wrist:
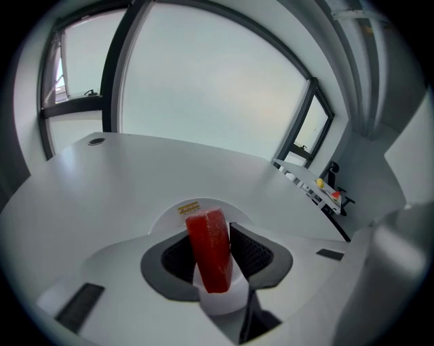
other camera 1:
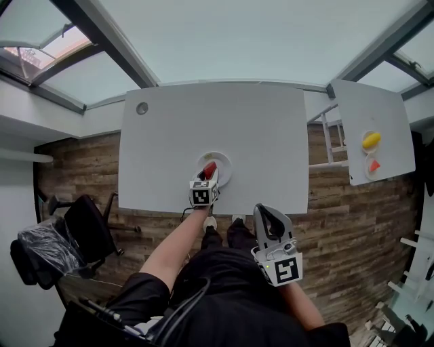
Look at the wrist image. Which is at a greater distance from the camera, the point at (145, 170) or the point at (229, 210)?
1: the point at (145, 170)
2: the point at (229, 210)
1
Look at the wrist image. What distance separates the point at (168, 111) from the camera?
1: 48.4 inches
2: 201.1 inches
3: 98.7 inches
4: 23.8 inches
4
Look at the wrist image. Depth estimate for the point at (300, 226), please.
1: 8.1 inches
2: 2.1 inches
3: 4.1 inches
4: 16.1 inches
1
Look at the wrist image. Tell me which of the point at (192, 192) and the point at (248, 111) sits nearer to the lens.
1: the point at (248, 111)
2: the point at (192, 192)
2
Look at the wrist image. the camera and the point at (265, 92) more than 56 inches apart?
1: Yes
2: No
2
